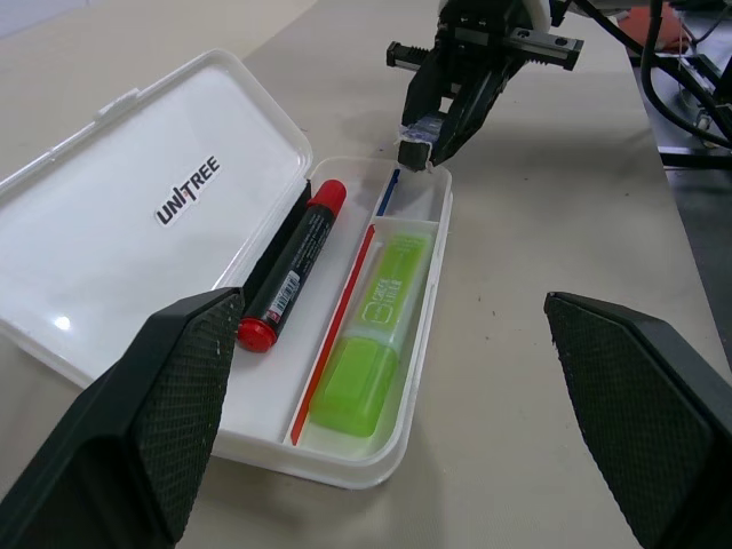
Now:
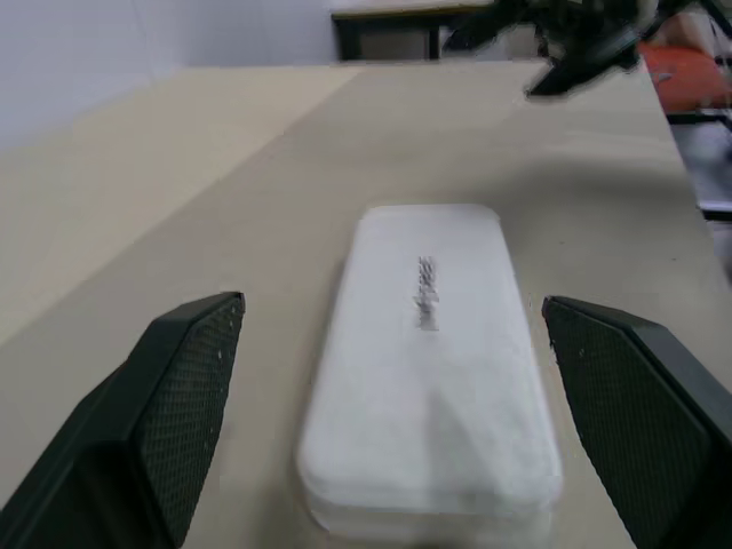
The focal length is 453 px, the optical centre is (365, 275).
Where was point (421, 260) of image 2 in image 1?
moved
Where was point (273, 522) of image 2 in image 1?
hidden
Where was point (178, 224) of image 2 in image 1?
hidden
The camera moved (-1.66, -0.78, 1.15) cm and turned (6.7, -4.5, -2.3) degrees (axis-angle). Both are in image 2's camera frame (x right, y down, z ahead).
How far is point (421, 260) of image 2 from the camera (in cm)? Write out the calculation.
Match in image 1: it moved, so can't triangulate
Depth by eye ≈ 21.6 cm
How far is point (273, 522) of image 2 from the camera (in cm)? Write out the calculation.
Match in image 1: hidden, so can't triangulate
Depth by eye ≈ 14.5 cm
